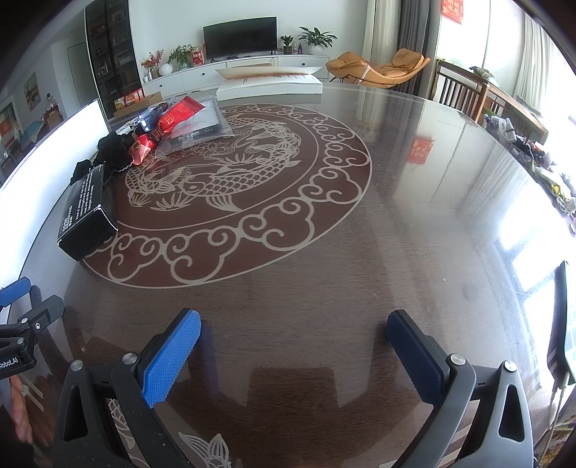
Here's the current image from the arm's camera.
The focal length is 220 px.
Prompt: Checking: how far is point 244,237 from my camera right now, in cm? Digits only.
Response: 14.7

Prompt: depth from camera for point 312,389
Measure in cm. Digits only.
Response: 9.2

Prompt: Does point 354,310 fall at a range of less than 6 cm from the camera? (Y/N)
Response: N.

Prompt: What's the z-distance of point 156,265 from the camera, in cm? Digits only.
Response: 13.3

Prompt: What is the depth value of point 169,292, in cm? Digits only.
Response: 12.2

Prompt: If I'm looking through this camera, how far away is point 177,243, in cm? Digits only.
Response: 14.4

